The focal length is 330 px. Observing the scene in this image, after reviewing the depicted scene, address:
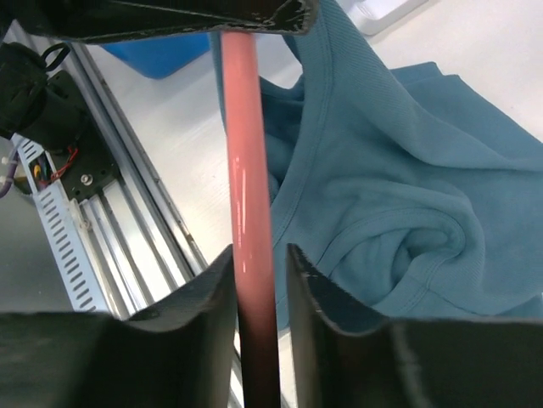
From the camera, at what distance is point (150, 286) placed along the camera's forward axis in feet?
1.131

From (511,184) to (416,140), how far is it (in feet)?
0.287

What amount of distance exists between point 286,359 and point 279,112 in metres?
0.220

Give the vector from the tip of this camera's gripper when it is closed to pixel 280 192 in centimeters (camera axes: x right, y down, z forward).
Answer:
(1.1, -3.1, 11.0)

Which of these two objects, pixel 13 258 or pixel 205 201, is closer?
pixel 205 201

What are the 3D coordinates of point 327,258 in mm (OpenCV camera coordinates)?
(47, 43, 277)

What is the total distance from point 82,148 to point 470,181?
422mm

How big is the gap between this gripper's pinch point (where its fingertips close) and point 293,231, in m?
0.114

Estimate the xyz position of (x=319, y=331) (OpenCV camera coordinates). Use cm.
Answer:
(0.9, 2.4, 6.4)

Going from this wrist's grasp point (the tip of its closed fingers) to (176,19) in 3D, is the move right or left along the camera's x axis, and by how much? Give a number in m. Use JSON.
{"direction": "left", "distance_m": 0.027}

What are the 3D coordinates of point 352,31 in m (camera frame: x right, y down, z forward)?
(0.049, -0.105, 0.198)

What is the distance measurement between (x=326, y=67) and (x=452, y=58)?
0.187 metres

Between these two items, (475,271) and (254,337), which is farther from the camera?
(475,271)

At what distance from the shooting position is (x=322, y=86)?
0.223 metres

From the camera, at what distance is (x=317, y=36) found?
0.646 feet

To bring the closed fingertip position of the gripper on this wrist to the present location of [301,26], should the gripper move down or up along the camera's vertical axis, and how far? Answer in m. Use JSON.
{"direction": "up", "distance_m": 0.080}

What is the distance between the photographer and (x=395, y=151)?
0.892 feet

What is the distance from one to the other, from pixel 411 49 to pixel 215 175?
24.0 centimetres

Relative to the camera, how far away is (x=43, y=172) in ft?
1.390

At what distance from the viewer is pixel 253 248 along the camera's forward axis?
0.321ft

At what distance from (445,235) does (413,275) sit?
0.134 ft

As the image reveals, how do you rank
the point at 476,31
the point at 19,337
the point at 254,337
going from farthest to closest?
the point at 476,31
the point at 254,337
the point at 19,337

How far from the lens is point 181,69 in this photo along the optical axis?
1.351 ft

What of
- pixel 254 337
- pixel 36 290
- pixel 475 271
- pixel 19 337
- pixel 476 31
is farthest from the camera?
pixel 36 290

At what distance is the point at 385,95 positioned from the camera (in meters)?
0.229

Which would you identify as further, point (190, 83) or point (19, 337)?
point (190, 83)

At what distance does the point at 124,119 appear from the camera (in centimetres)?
41.6
